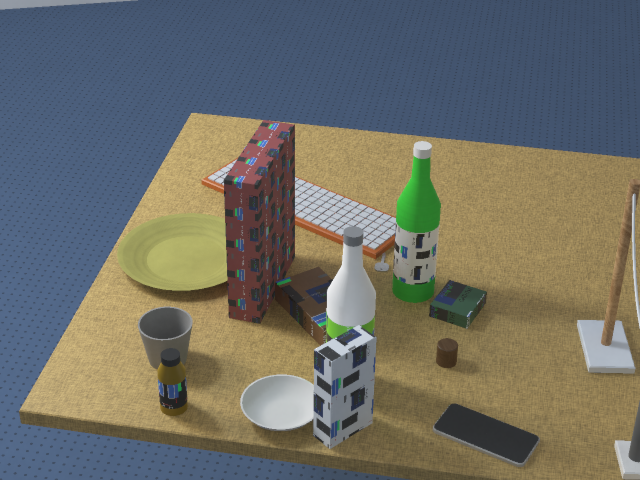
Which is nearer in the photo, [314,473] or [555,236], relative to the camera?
[555,236]

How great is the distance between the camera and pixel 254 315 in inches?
84.80

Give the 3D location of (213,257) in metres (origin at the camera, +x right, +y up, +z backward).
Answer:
(-0.199, -0.033, -2.319)

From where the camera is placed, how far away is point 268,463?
296.3 centimetres

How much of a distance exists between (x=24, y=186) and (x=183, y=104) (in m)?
0.729

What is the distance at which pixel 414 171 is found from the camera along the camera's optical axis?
2.097 meters

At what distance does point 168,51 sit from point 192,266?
2659 millimetres

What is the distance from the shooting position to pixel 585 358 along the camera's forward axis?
6.848ft

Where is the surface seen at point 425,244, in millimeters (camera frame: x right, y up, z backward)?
(183, -8, -2149)

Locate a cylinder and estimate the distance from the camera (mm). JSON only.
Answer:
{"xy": [447, 353], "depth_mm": 2049}

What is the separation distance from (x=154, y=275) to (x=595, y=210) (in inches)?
34.88

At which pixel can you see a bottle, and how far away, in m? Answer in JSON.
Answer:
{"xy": [172, 383], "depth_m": 1.927}

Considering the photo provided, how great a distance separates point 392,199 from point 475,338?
461 mm

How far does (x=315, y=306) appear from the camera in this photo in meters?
2.137

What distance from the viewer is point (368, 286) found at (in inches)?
74.98

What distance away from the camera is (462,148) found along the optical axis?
8.777 ft

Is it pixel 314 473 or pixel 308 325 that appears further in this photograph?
pixel 314 473

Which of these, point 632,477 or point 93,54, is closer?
point 632,477

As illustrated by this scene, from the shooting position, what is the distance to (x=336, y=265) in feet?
7.578
